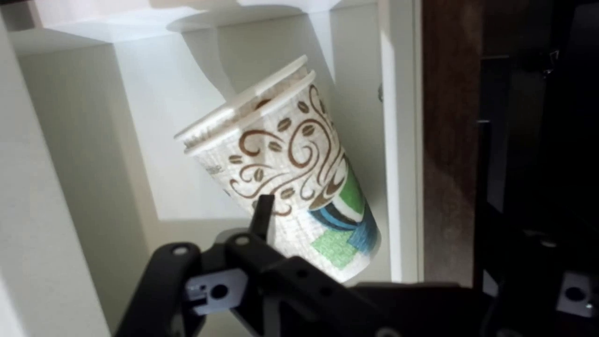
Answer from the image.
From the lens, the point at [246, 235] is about 5 inches away.
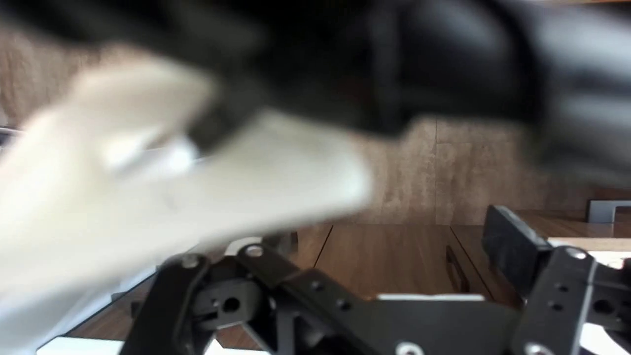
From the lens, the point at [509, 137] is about 48 inches away.
